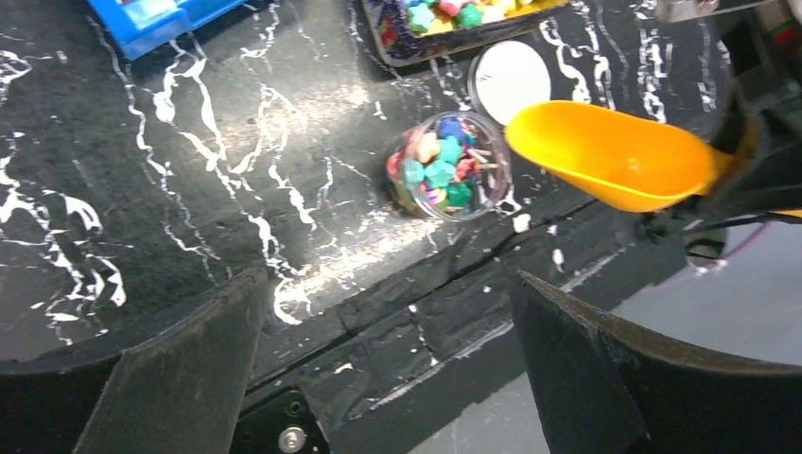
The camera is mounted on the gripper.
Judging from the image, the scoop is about 0.123 meters long.
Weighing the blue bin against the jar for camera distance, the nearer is the blue bin.
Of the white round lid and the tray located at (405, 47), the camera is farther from the white round lid.
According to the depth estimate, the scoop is 0.272 meters from the camera.
